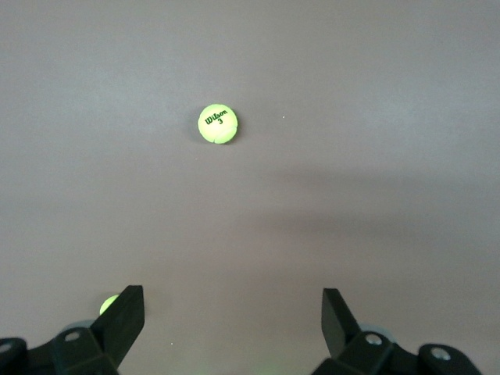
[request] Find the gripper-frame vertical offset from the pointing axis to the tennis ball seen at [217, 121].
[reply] 5.8 inches up
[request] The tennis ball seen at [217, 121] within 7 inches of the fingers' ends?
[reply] no
